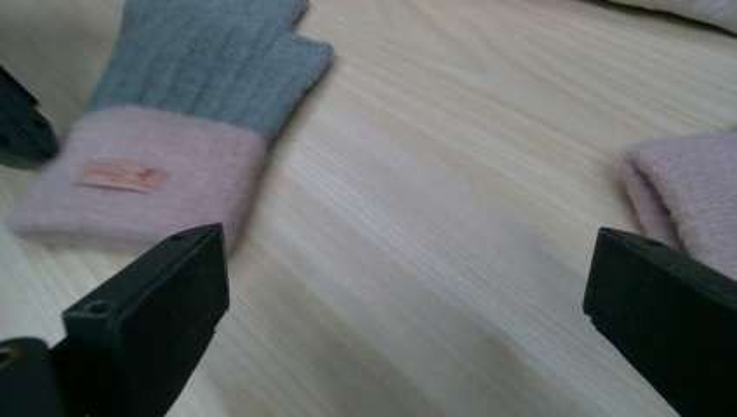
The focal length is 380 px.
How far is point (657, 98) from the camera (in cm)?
17.1
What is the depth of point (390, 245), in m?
0.138
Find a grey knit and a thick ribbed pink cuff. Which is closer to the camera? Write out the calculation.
Grey knit: at (211, 61), depth ≈ 16.6 cm
Thick ribbed pink cuff: at (152, 176), depth ≈ 13.2 cm
Compare the depths: 13.2 < 16.6
Answer: thick ribbed pink cuff
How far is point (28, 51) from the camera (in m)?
0.193
